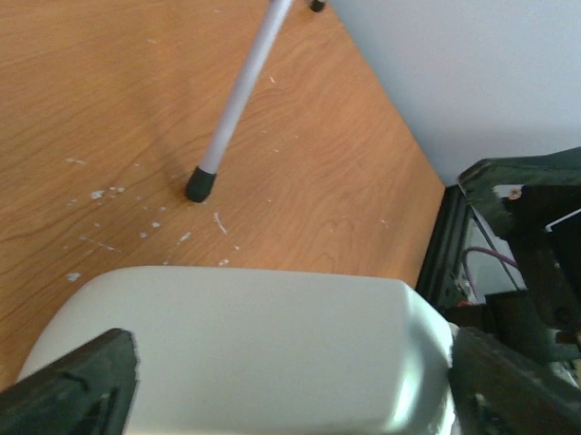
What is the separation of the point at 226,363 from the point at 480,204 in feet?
0.440

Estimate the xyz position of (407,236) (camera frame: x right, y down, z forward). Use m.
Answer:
(0.162, 0.026, 0.517)

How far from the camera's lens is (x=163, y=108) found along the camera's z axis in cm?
30.1

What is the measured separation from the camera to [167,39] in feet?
1.070

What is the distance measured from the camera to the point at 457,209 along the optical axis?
661 mm

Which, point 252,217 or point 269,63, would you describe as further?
point 269,63

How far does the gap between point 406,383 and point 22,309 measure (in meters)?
0.207

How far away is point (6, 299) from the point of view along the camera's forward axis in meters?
0.195

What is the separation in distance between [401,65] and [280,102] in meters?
0.309

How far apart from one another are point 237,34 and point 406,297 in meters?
0.377

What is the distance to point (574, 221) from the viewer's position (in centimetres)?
19.9

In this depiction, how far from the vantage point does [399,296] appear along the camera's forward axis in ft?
0.323

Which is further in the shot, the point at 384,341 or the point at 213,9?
the point at 213,9

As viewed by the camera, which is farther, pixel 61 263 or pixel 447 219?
pixel 447 219

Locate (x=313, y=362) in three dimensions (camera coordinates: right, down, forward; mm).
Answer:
(6, 38, 98)

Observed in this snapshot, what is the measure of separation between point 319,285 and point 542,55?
598 mm

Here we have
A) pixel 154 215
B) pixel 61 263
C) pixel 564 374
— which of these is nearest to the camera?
pixel 61 263

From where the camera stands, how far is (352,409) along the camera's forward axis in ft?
0.280

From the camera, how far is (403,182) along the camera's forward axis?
55.8 cm

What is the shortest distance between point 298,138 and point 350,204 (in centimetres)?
10.1

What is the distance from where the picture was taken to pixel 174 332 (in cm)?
13.4

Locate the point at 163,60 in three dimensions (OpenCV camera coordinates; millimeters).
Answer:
(-109, -135, 316)

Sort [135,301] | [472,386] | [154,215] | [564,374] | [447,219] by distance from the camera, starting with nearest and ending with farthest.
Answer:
1. [472,386]
2. [135,301]
3. [154,215]
4. [564,374]
5. [447,219]
